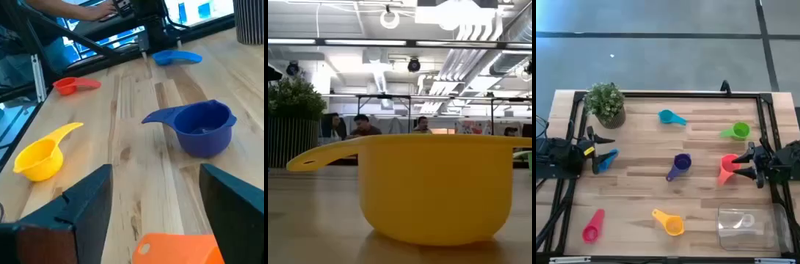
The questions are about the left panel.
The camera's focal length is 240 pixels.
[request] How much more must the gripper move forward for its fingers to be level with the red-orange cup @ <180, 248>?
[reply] 39 mm
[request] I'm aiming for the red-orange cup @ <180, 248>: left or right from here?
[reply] Right
